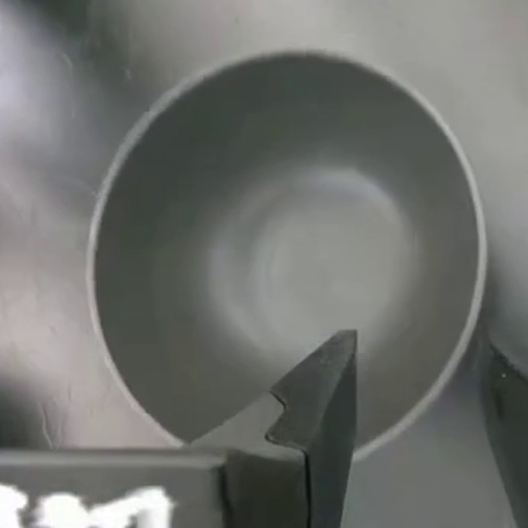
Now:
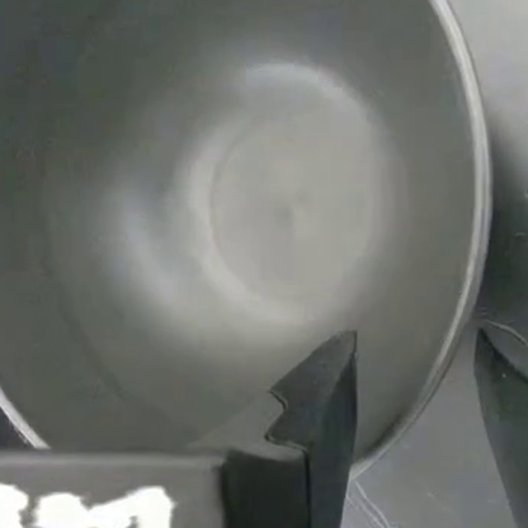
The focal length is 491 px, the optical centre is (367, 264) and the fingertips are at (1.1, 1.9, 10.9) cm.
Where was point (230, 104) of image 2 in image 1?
[297, 195]
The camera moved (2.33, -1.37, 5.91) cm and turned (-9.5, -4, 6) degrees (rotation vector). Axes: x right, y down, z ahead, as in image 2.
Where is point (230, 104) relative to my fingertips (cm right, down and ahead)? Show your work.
Match in image 1: (297, 195)
Lens distortion: small
With the camera's turn undone = (297, 195) rotated by (9.5, 4, -6) degrees = (318, 117)
Shift in x = 318 - 230 = 88 px
Pixels from centre = 318 - 367 = -49 px
Depth = (focal length · move right - pixels from centre · move ahead) / shift = (491 · 2.33 - (-49) · 5.91) / 88 = (1144.03 - (-289.59)) / 88 = 1433.62 / 88 = 16.3 cm
Right of the camera = (x - centre x) · depth / focal length = (230 - 367) · 16.3 / 491 = -4.5 cm
Down from the camera = (y - centre y) · depth / focal length = (104 - 264) · 16.3 / 491 = -5.3 cm
From the fingertips = (right, down, depth) - fingertips = (-4.5, -5.3, 16.3) - (1.1, 1.9, 10.9) = (-5.6, -7.2, 5.4) cm
If I closed now, would that point be between the fingertips? no
